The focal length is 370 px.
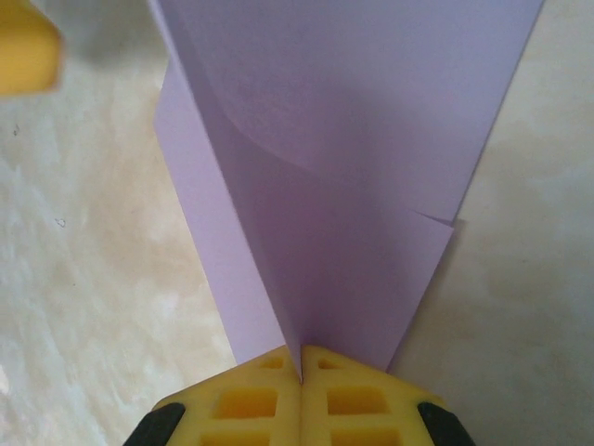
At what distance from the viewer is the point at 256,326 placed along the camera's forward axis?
4.04 inches

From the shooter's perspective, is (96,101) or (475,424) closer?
(475,424)

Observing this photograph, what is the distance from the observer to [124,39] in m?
0.129

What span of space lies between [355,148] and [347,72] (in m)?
0.018

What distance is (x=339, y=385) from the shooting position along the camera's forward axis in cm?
7.1

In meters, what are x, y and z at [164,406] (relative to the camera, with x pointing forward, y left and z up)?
(0.063, 0.023, -0.031)

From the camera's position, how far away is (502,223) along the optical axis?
0.236 ft

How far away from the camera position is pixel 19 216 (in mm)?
171

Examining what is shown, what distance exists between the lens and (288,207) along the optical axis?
9.6 cm

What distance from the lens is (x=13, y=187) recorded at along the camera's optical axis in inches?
6.84

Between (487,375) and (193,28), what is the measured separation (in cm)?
12.0

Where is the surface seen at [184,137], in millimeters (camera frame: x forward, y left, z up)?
(115, 36, 28)

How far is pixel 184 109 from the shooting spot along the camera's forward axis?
114mm

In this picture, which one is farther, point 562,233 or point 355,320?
point 355,320

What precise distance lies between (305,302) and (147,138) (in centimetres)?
7.9

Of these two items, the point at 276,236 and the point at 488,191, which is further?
the point at 276,236

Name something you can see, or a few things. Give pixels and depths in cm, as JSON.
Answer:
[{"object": "sheet", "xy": [354, 139], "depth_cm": 8.6}]

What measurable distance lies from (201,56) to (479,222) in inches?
3.52
